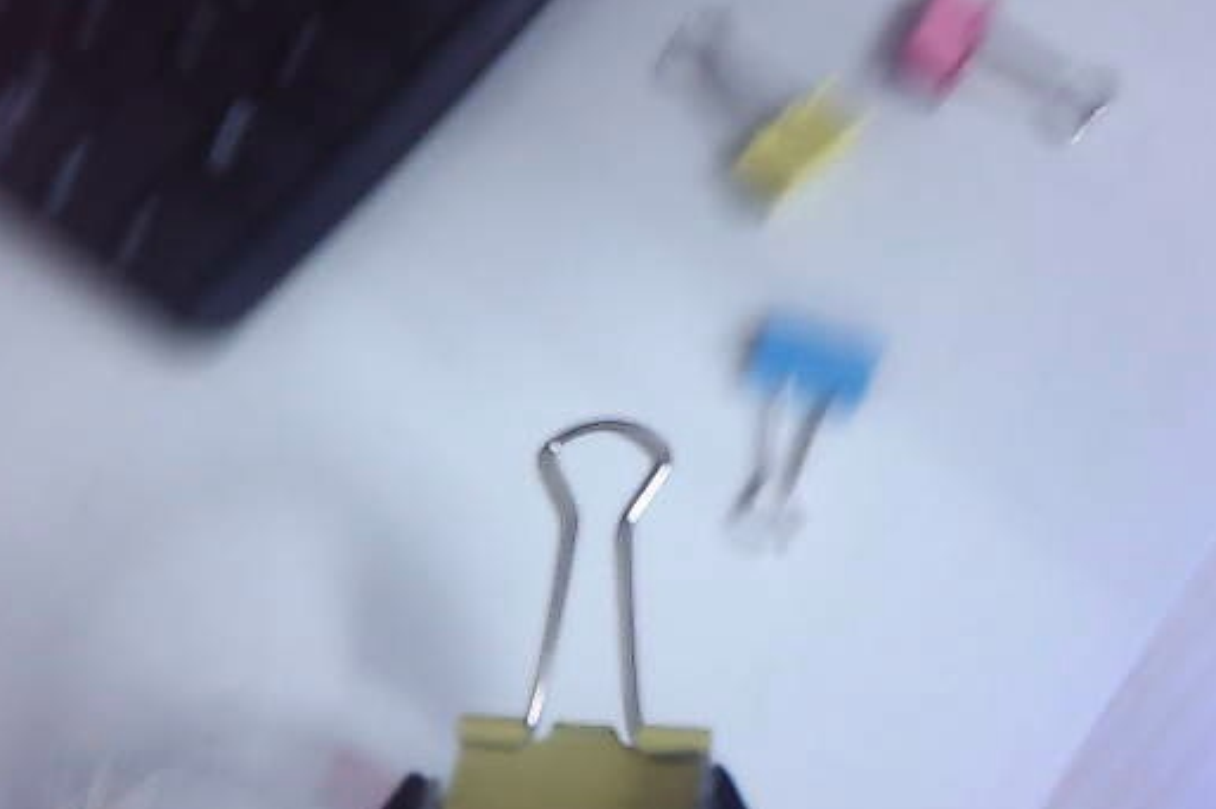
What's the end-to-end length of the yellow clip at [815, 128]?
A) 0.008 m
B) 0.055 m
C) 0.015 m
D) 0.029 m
D) 0.029 m
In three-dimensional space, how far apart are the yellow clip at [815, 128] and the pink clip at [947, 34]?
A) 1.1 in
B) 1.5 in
B) 1.5 in
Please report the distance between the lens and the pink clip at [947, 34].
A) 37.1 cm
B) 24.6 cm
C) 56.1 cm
B) 24.6 cm
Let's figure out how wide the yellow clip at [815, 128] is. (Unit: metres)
0.016 m
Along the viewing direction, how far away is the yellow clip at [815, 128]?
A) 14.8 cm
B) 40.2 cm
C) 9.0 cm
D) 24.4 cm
D) 24.4 cm
